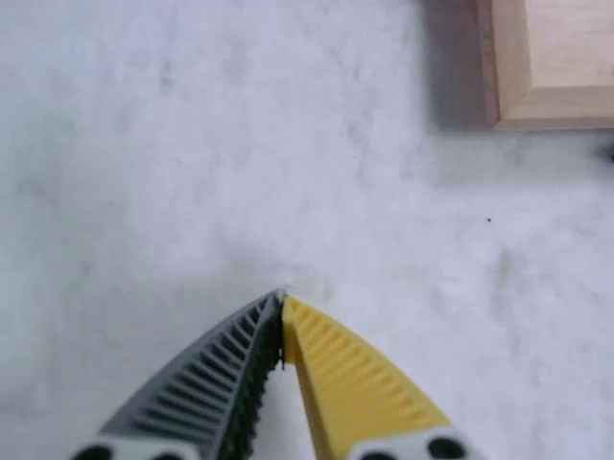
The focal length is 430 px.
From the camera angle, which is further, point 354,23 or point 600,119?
point 354,23

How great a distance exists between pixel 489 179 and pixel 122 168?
4.81 inches

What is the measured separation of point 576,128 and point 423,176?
0.158 feet

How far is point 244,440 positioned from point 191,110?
10.9 centimetres

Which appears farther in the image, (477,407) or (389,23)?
(389,23)

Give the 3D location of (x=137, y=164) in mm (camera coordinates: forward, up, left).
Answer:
(150, 23, 59)

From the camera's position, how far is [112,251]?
147mm

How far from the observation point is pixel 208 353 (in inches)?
3.86

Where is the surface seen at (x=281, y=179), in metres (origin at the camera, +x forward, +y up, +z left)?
(0.143, 0.017, 0.008)

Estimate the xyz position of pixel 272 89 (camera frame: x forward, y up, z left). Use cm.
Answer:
(14.8, 4.8, 1.2)

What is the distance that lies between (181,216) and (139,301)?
1.23 inches

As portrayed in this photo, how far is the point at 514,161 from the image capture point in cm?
13.5

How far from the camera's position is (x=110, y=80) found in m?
0.157

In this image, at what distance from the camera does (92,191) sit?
0.151 meters

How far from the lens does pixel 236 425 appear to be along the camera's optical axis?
0.083 m

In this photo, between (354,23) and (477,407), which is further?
(354,23)

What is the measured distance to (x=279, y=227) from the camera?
14.1cm

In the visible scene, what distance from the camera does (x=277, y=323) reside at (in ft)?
0.393

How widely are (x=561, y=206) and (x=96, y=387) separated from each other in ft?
0.512

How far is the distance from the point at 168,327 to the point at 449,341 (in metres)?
0.088

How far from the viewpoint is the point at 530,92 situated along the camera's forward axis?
11.4cm
